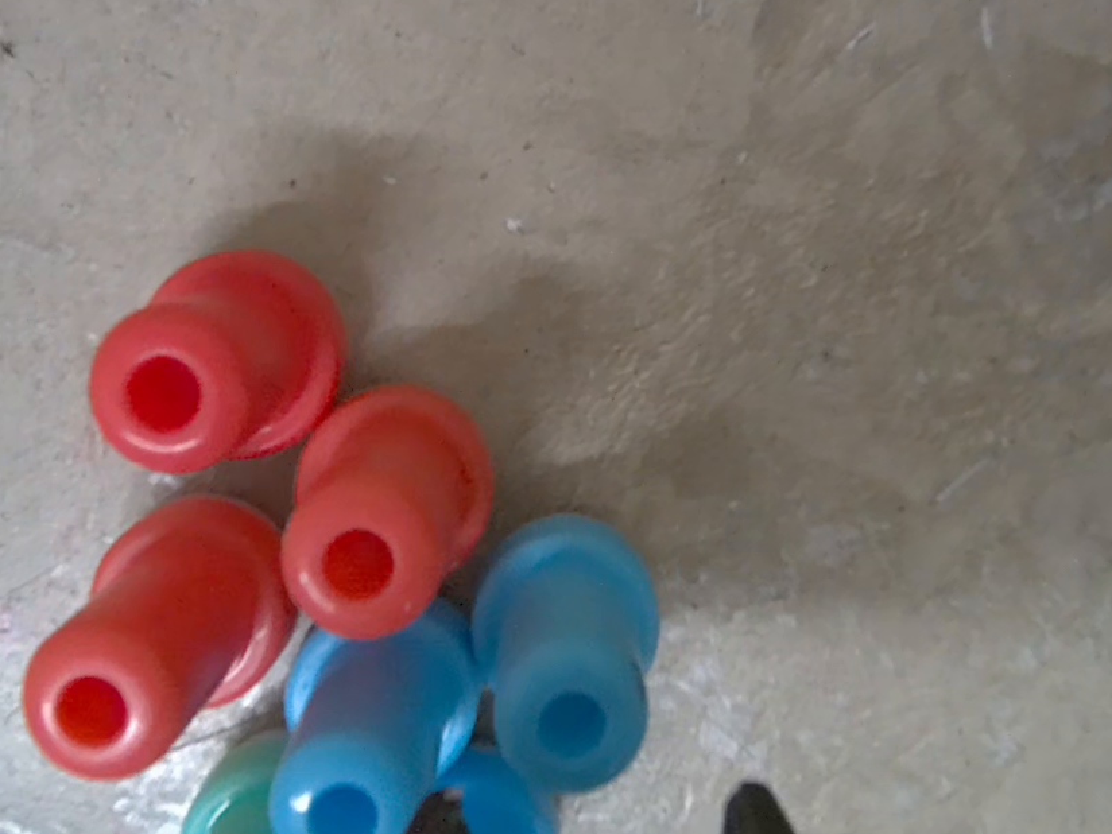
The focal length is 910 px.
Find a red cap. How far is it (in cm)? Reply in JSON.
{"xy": [384, 531], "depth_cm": 9.8}
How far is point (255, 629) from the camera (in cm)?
11.8
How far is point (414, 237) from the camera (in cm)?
13.0
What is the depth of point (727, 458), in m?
0.14
